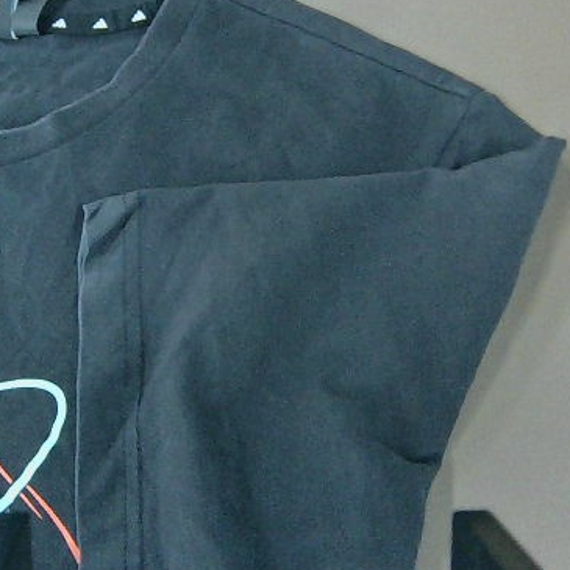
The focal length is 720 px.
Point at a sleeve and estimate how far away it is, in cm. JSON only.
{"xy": [286, 331], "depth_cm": 24.4}
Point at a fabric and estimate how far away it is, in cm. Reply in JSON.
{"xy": [152, 274], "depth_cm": 26.6}
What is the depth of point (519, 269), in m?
0.231
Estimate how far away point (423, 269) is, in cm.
23.9
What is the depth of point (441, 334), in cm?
23.2
